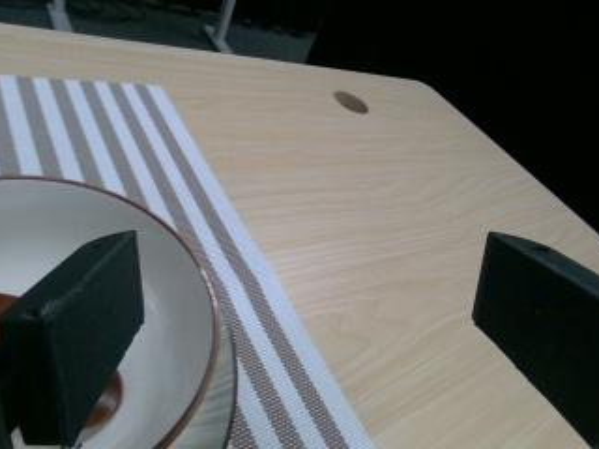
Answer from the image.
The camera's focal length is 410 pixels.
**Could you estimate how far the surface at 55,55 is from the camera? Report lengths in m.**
Its depth is about 0.338 m.

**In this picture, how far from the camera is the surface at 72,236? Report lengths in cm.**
Somewhere near 15.9 cm.

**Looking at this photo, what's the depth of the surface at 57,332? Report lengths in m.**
Close to 0.059 m.

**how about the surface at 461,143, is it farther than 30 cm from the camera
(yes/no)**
yes

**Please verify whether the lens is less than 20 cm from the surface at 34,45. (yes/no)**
no

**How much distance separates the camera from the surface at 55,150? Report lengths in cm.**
Somewhere near 26.3 cm.

